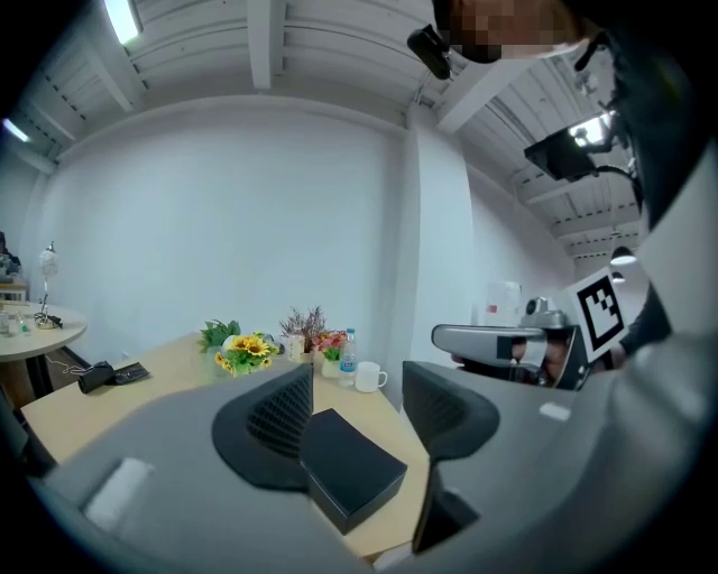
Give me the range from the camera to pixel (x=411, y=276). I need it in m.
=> 1.043m
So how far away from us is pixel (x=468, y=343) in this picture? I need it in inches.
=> 5.0in
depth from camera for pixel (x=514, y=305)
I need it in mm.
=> 1059mm
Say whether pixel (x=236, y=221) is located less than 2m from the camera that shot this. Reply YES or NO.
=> YES
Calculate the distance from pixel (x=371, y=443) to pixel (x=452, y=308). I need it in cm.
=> 104.1cm
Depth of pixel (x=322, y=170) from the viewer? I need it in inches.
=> 40.9in
